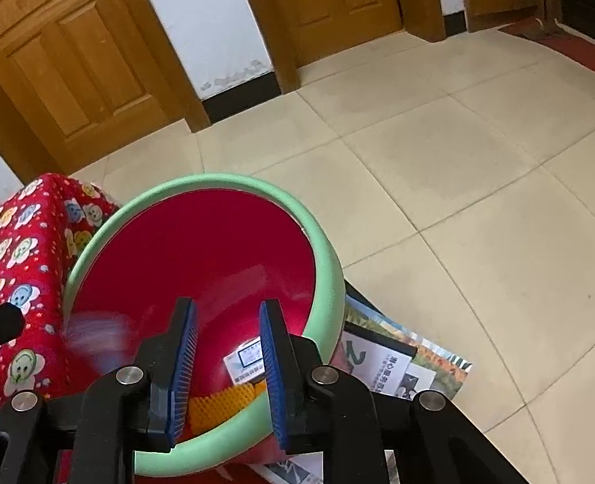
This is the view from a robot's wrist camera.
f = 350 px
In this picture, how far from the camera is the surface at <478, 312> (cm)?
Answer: About 68.7 centimeters.
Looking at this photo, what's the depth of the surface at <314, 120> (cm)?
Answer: About 130.2 centimeters.
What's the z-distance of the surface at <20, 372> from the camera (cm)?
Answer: About 16.8 centimeters.
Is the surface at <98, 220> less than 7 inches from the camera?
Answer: No.
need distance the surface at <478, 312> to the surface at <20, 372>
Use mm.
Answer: About 778 millimeters.
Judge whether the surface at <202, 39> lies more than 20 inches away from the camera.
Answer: Yes.
